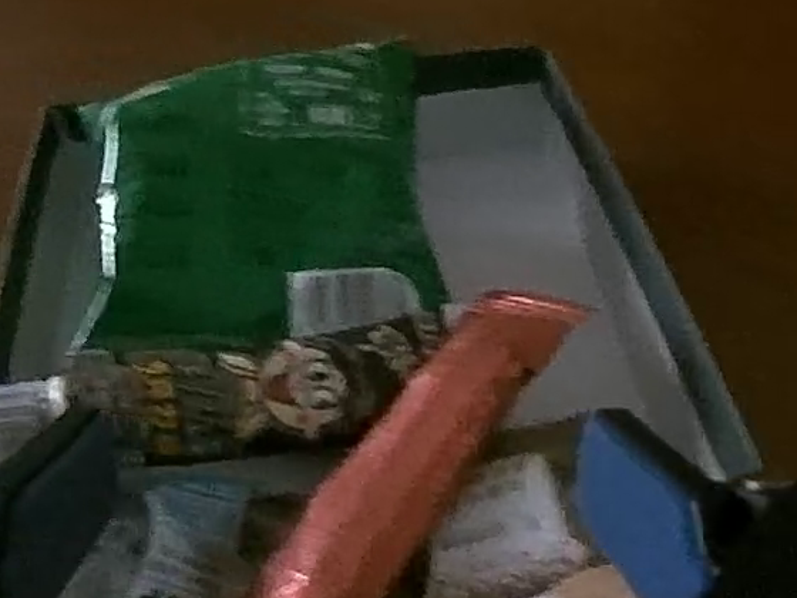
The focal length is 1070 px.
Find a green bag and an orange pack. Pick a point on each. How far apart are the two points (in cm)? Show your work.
Green bag: at (268, 191), depth ≈ 27.2 cm
Orange pack: at (403, 507), depth ≈ 20.9 cm
Offset in the image plane ≈ 7.0 cm
Depth offset = 27.2 - 20.9 = 6.3 cm
Distance = sqrt(offset in the image plane^2 + depth offset^2) = sqrt(7.0^2 + 6.3^2) = 9.4 cm
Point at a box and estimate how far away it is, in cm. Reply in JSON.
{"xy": [659, 276], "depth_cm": 26.2}
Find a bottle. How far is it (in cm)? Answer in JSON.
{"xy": [232, 400], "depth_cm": 22.6}
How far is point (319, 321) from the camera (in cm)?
25.4
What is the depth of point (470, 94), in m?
0.39
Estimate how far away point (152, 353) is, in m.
0.24
